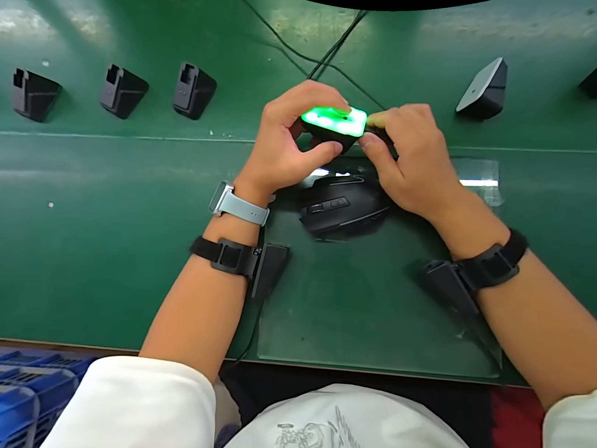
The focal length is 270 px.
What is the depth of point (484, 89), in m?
0.333
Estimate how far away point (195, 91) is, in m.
0.370
